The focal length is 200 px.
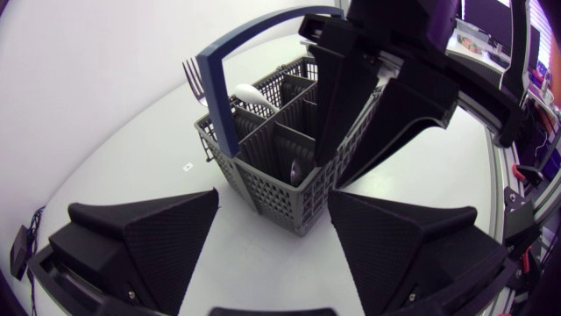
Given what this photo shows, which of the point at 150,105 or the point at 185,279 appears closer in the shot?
the point at 185,279

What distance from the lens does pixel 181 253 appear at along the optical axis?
6.2cm

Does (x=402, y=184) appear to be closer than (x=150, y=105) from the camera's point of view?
Yes

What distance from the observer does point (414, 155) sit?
0.886 feet

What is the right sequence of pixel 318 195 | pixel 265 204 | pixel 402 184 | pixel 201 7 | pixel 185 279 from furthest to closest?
1. pixel 201 7
2. pixel 402 184
3. pixel 265 204
4. pixel 318 195
5. pixel 185 279

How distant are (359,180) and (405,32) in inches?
9.12

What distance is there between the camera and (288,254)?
0.21 m

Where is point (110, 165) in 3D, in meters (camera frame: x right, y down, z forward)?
(-0.413, 0.056, 0.381)

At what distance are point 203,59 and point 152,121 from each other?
1.531ft

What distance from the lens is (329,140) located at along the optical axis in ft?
0.41

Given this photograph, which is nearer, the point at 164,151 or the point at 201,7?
the point at 164,151

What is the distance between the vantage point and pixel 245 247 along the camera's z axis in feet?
0.72

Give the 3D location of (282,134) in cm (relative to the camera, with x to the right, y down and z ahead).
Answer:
(1.1, -0.9, 20.4)

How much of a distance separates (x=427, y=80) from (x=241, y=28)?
0.397 ft

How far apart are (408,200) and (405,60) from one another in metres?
0.23

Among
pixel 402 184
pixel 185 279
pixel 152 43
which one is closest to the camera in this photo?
pixel 185 279

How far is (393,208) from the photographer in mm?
55

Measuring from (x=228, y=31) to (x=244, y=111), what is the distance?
24.85 inches

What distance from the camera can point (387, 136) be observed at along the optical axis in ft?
0.27

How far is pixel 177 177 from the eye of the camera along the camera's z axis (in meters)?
0.32

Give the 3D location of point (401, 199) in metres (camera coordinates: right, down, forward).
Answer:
(0.179, 0.078, 0.224)

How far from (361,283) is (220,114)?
0.13 meters

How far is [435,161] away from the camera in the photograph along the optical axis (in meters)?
0.25
